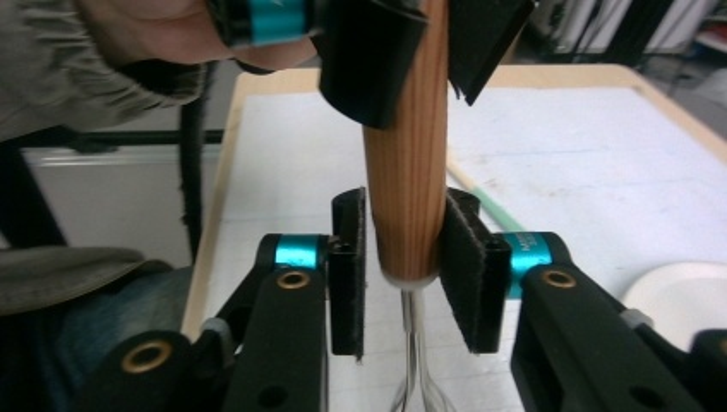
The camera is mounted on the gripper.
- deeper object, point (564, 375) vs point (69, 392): point (69, 392)
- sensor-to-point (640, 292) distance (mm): 260
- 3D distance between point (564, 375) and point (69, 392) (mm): 359
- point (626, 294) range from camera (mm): 260
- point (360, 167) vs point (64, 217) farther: point (64, 217)
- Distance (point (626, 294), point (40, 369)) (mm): 437
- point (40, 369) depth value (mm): 283
